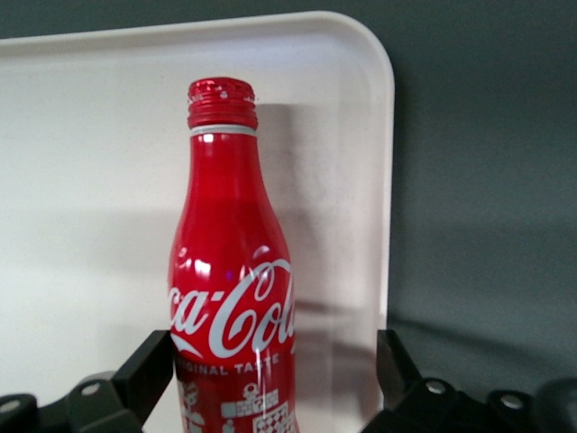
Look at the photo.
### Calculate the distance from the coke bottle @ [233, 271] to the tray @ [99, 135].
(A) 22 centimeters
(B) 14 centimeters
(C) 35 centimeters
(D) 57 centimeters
B

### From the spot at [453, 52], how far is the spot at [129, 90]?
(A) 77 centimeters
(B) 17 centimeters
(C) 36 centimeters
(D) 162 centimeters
B

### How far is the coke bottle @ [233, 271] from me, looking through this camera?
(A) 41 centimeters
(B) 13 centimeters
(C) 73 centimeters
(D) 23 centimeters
B

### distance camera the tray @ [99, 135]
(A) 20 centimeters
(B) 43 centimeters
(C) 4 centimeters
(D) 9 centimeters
A

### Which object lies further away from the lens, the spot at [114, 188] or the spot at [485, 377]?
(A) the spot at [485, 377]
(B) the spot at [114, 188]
B

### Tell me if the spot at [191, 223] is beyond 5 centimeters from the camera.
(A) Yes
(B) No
A

